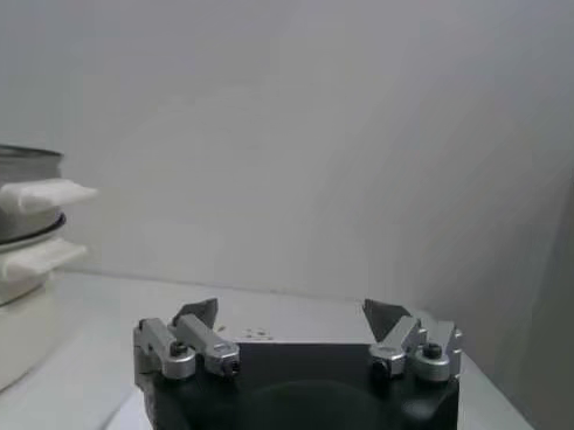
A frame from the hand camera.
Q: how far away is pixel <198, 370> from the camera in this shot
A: ~14.6 centimetres
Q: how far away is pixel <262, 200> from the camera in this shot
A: ~64.4 centimetres
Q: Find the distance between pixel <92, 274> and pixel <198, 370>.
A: ~60.2 centimetres
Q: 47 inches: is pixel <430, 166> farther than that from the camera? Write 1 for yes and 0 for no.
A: 0
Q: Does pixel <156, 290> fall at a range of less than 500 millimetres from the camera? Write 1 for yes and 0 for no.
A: 0
